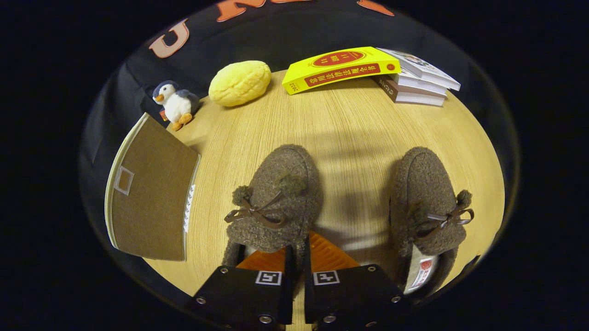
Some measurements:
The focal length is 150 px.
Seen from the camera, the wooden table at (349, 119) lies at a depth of 9.3 inches.
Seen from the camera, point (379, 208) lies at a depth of 6.5 inches.
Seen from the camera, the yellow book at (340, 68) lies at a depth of 8.9 inches.
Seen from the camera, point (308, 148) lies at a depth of 9.0 inches.
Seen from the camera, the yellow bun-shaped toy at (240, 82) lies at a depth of 10.4 inches.
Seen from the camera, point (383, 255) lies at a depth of 5.4 inches.
